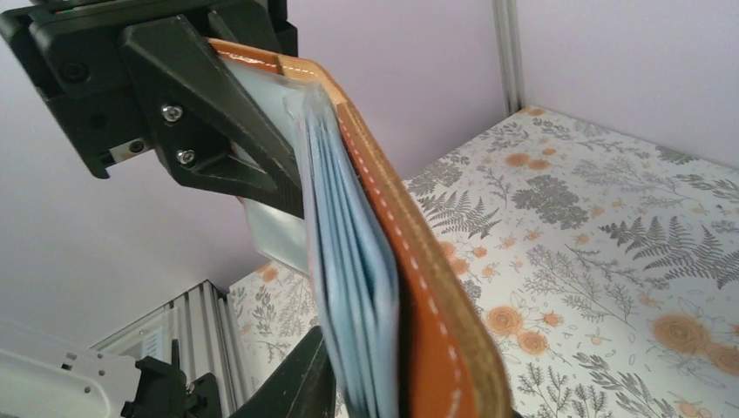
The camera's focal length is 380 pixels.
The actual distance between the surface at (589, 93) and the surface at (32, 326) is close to 101.7 cm.
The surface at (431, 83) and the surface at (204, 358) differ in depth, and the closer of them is the surface at (204, 358).
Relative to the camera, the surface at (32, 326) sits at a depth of 60.7 cm.
